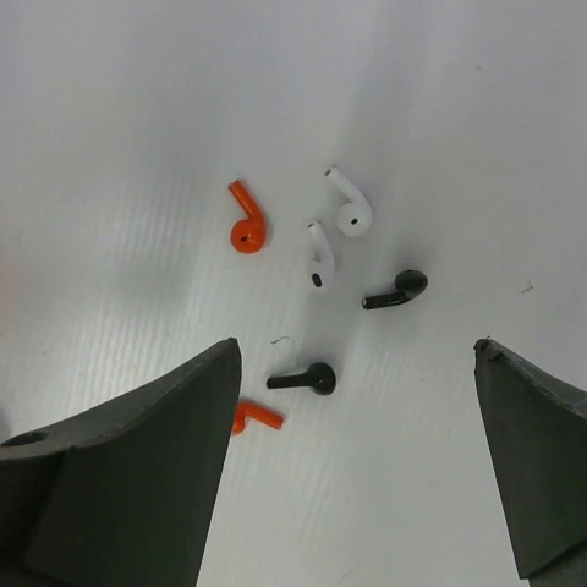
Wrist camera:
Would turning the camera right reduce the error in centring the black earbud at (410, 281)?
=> yes
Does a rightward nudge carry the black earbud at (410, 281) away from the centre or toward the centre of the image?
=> away from the centre
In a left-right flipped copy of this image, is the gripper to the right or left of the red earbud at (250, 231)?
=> left
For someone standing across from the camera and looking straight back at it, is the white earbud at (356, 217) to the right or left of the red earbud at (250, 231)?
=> left
